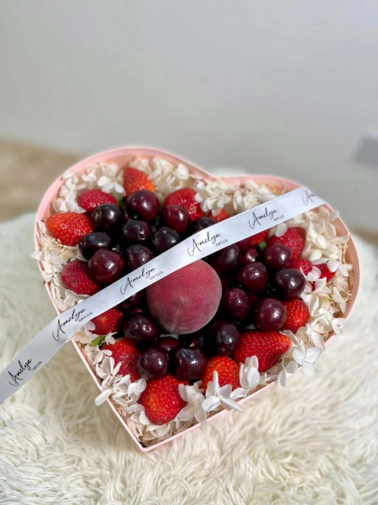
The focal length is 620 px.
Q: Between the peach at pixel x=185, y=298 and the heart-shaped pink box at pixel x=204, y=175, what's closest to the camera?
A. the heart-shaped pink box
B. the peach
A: B. the peach
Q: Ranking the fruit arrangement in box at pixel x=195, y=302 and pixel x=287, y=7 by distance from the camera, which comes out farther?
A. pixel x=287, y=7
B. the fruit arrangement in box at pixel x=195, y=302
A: A. pixel x=287, y=7
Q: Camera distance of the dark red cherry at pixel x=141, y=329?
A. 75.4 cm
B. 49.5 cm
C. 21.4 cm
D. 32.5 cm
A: B. 49.5 cm
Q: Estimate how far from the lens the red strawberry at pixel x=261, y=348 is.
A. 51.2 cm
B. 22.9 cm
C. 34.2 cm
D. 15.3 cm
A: A. 51.2 cm
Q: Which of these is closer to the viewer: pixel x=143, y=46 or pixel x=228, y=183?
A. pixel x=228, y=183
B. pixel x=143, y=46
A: A. pixel x=228, y=183
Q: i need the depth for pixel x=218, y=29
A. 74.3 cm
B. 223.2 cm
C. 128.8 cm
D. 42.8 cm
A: A. 74.3 cm
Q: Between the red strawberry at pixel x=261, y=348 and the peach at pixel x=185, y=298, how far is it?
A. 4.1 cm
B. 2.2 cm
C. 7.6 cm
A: C. 7.6 cm
